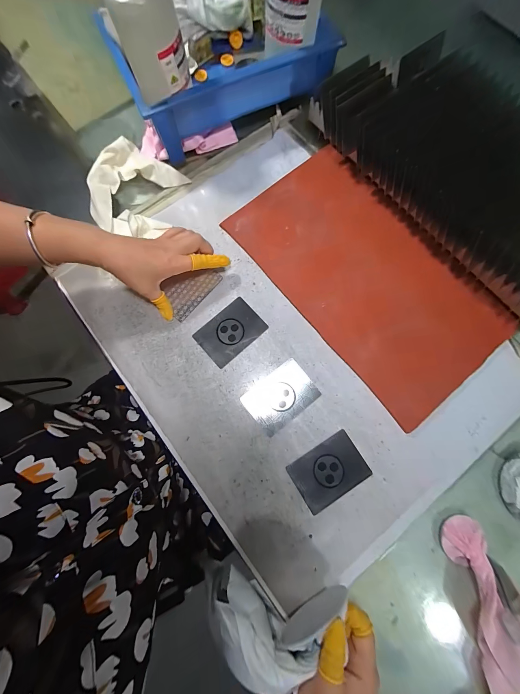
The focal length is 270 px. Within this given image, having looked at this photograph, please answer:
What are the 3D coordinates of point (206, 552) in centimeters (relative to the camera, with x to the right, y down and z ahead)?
(-8.3, 31.5, 40.7)

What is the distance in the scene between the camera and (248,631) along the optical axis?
0.258m

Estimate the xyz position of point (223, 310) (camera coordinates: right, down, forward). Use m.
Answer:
(-0.051, -0.051, 0.371)

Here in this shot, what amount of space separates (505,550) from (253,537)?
29.6 centimetres

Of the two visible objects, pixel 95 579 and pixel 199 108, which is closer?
pixel 95 579

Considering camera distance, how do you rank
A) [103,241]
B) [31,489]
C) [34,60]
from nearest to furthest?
1. [31,489]
2. [103,241]
3. [34,60]

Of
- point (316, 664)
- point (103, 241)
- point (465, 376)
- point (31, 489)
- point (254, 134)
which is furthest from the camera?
point (254, 134)

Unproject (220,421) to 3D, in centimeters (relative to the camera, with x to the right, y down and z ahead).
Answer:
(-5.0, 9.5, 33.7)

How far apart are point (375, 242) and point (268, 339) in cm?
20.9

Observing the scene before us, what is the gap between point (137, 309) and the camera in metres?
0.372

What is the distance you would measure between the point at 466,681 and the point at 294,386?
1.149 ft

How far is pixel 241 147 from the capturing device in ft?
1.441

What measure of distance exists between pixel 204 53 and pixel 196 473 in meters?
0.632

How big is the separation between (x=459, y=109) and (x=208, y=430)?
0.519 meters

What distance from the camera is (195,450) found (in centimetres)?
32.8

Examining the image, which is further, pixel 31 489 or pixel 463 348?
pixel 463 348

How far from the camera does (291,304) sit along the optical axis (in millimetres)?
371

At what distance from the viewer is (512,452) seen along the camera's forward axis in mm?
333

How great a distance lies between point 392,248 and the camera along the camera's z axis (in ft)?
1.246

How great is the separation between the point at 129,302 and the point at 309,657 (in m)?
0.432

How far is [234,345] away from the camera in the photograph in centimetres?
35.9

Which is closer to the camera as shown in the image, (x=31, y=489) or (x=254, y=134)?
(x=31, y=489)

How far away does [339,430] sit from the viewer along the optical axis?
334 mm
